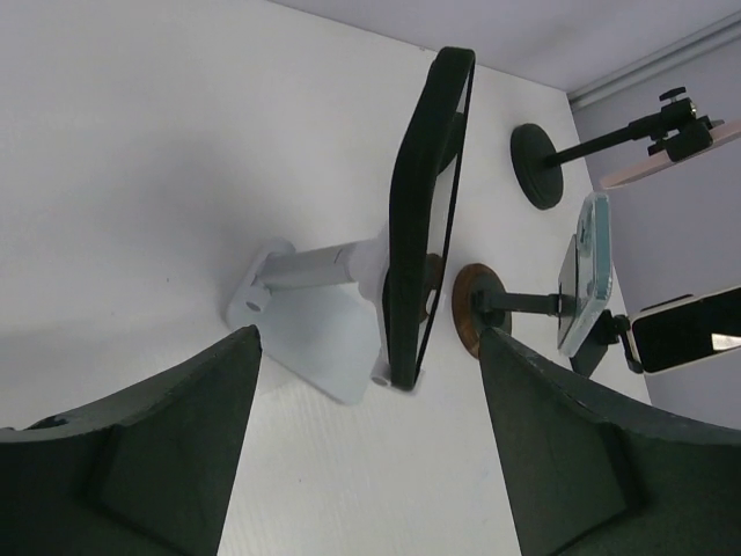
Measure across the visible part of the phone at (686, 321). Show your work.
Physical span ~ 7.5 cm
Edge pixels: (679, 299), (698, 360)
Span in pixels = sqrt((698 - 679)**2 + (360 - 299)**2) = 64 px
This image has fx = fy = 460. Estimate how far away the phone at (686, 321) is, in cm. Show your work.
Distance from the camera = focal length * physical span / span in pixels = 460 * 7.5 / 64 = 53.9 cm
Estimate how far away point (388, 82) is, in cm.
40.2
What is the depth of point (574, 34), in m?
0.528
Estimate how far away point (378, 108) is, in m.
0.384
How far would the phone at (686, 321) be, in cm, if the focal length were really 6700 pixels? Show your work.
Distance from the camera = focal length * physical span / span in pixels = 6700 * 7.5 / 64 = 785.2 cm
